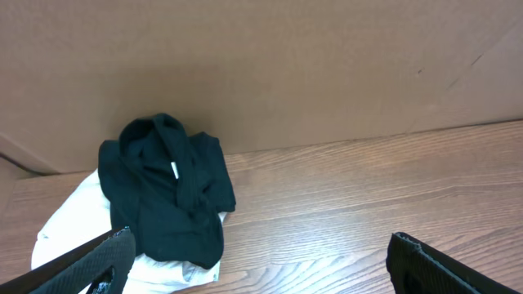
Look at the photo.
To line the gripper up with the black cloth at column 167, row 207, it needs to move 14 cm to the left.
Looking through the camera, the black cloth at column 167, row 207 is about 39 cm away.
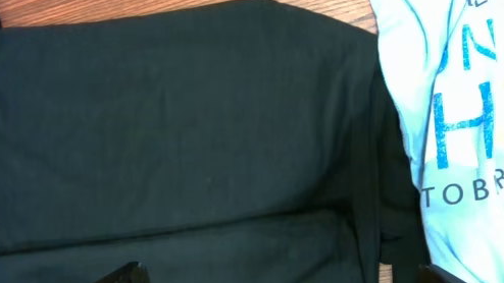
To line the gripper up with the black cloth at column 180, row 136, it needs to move 10 cm to the left.
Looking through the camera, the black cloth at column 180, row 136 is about 32 cm away.
